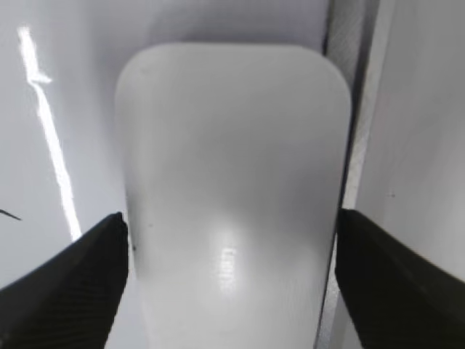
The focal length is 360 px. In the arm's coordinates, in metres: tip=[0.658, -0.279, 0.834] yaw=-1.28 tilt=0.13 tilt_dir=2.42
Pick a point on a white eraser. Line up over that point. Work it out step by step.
White eraser: at (232, 189)
Where the gripper would land: (230, 236)
Offset right in the picture ≈ 0.001 m
Offset up in the picture ≈ 0.024 m
Picture right, in the arm's axes = (cos(yaw), sin(yaw)) = (cos(-1.28), sin(-1.28)) = (0.287, -0.958)
Picture up, in the arm's axes = (-sin(yaw), cos(yaw)) = (0.958, 0.287)
Move = offset right × picture right + offset up × picture up = 0.001 × (0.287, -0.958) + 0.024 × (0.958, 0.287) = (0.023, 0.006) m
Goal = tip + move = (0.658, -0.279) + (0.023, 0.006) = (0.681, -0.273) m
Distance to move = √(0.023² + 0.006²) = 0.024 m
Lined up to begin with (within 0.02 m)? 0.024 ≥ 0.02, so no
